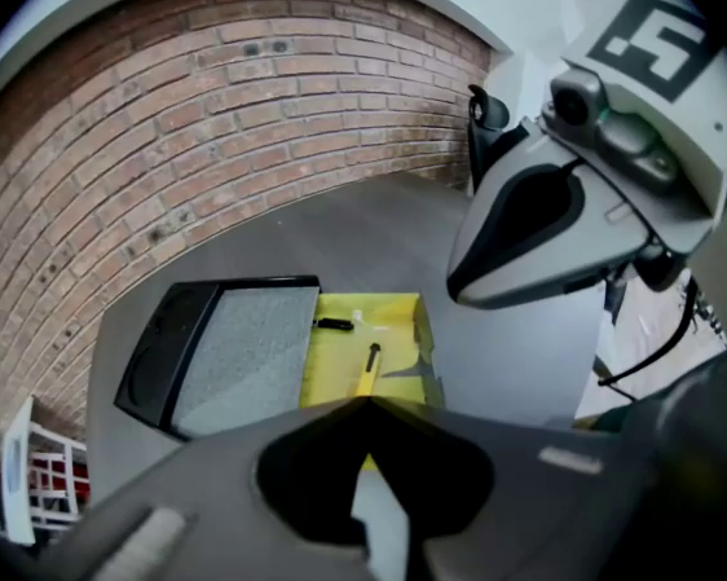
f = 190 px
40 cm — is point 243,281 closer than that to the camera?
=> yes
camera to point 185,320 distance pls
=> 19.6 cm
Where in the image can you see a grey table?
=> 364,238
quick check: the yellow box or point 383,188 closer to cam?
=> the yellow box
